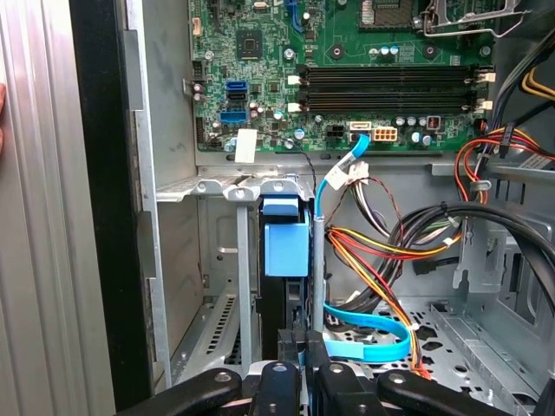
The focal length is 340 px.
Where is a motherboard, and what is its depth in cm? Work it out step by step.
Position in the image: (315, 74)
Endpoints: (193, 75), (494, 75)
Size in the image = 494 − 193 = 301 px
Physical size ≈ 23.4 cm
Depth = focal length × physical size / size in the image = 340 × 23.4 / 301 = 26.4 cm
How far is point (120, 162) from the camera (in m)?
0.143
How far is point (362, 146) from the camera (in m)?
0.243
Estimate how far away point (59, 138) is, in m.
0.318
